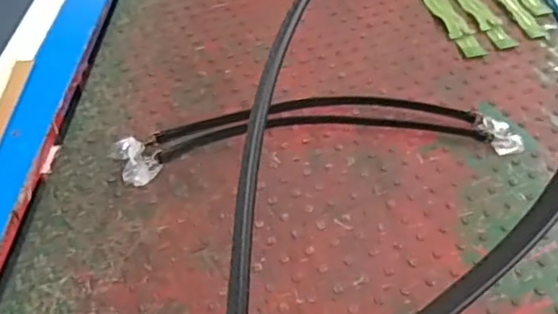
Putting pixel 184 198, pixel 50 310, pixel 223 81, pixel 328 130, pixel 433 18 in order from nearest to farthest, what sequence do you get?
1. pixel 50 310
2. pixel 184 198
3. pixel 328 130
4. pixel 223 81
5. pixel 433 18

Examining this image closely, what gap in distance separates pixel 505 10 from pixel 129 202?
73.4 cm

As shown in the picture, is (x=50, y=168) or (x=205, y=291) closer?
(x=205, y=291)

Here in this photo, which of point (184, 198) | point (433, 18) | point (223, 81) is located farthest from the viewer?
point (433, 18)

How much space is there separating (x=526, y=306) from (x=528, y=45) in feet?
1.662

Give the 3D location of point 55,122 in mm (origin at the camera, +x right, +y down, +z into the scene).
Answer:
(-313, -48, 828)

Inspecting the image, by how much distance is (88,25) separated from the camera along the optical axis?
3.325ft

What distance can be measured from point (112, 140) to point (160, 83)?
0.434 ft

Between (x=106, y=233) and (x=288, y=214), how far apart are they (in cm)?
21.6

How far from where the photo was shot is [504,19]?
3.241 feet

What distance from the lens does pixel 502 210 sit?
693 mm

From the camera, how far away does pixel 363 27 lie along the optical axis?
39.43 inches

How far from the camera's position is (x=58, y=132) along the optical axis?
32.27 inches

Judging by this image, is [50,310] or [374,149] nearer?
[50,310]

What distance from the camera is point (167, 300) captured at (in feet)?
2.049

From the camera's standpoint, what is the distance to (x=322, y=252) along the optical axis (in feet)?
2.157

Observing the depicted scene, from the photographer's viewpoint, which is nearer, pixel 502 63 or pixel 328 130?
pixel 328 130

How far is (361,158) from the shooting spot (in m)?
0.767

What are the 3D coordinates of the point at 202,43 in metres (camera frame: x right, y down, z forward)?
(-0.128, -0.191, 0.982)

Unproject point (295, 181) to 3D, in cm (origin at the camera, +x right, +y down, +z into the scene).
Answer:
(2.1, 3.2, 73.5)

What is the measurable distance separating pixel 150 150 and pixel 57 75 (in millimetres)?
234

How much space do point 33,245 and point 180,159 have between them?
203 mm

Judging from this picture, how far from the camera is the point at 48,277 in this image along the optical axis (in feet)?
2.134
